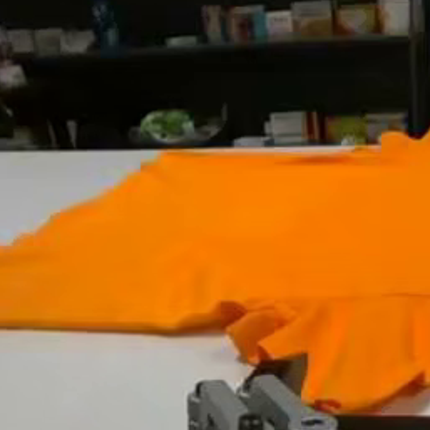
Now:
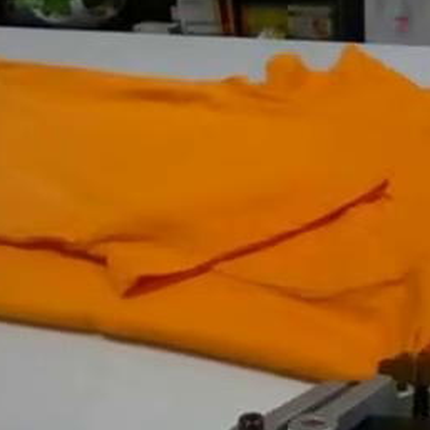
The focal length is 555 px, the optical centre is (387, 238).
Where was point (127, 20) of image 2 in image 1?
[228, 137]
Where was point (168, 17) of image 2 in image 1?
[262, 132]
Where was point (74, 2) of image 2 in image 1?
[186, 125]
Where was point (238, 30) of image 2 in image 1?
[322, 139]
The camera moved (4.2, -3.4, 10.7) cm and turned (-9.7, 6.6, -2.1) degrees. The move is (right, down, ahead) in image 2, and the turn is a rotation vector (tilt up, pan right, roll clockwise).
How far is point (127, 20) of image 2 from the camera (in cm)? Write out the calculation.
In image 1: (228, 137)
Lens distortion: small
Without the rotation = (228, 137) rotated by (9.7, -6.6, 2.1) degrees = (152, 21)
Shift in x = 152 - 127 = 25 px
Pixels from centre = 152 - 387 = -235 px
Depth = (focal length * move right - pixels from centre * move ahead) / shift = (555 * 4.2 - (-235) * 10.7) / 25 = (2331 - (-2514.5)) / 25 = 4845.5 / 25 = 193.8 cm
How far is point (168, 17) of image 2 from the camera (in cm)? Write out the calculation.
In image 1: (262, 132)
Lens distortion: small
Without the rotation = (262, 132) rotated by (9.7, -6.6, 2.1) degrees = (191, 18)
Shift in x = 191 - 168 = 23 px
Pixels from centre = 191 - 387 = -196 px
Depth = (focal length * move right - pixels from centre * move ahead) / shift = (555 * 4.2 - (-196) * 10.7) / 23 = (2331 - (-2097.2)) / 23 = 4428.2 / 23 = 192.5 cm
